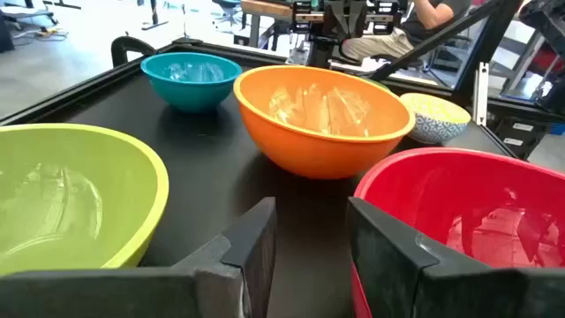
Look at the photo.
Input: Is the lime green bowl at 85,179 left or right of the gripper, and by how much, in cm? Reply in plain English.
Output: For the fingers to line up with the lime green bowl at 85,179, the hand should shift 19.4 cm left.
Input: Question for the scene: gripper goes 6 cm ahead in its facing direction — is the red bowl at 444,188 still beyond it? Yes or no?
Output: yes
Input: The gripper needs to line up with the orange bowl at 328,123; what side-to-side move does that take, in cm? Reply in plain English.
Output: Lining my fingers up with the orange bowl at 328,123 takes a sideways move of 5.6 cm right.
Input: Please say whether the red bowl at 444,188 lies to the right of the robot's hand. Yes or no?
Output: yes
Input: What is the depth gap between the gripper fingertips and the lime green bowl at 85,179, along the approach direction only, in cm? Reply in plain English.
Output: In the gripper's forward direction, the gap from the tips to the lime green bowl at 85,179 measures 14.1 cm.
